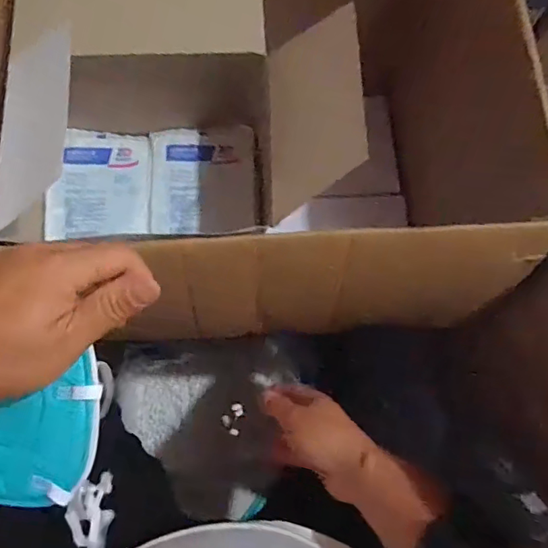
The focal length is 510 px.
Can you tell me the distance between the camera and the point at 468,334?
1.950 feet

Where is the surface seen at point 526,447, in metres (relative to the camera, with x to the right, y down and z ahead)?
(0.245, 0.171, 0.527)

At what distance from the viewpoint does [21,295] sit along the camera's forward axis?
223 millimetres

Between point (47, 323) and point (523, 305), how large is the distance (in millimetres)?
484

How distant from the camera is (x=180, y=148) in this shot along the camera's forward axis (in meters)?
0.643

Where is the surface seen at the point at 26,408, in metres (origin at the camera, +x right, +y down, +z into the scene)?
(-0.132, 0.072, 0.259)

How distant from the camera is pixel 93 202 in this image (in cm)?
61.5

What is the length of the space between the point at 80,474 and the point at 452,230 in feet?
1.232

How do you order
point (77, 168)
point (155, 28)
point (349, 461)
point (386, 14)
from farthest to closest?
point (386, 14)
point (77, 168)
point (155, 28)
point (349, 461)

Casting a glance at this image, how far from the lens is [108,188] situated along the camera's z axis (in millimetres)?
624

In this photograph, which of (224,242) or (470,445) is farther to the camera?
(470,445)

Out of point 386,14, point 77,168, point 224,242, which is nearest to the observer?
point 224,242

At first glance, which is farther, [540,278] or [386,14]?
[386,14]

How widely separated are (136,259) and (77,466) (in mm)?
114

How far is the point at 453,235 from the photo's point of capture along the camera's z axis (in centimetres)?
48.6

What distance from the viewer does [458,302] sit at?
0.592 metres

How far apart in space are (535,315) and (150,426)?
0.639m

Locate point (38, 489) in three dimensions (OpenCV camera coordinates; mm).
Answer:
(-127, 116, 261)

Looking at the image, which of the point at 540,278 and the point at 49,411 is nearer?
the point at 49,411

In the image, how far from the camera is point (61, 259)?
0.237 metres

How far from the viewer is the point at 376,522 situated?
1.178 ft

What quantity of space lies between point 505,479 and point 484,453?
31mm

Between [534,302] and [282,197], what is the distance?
0.916 ft
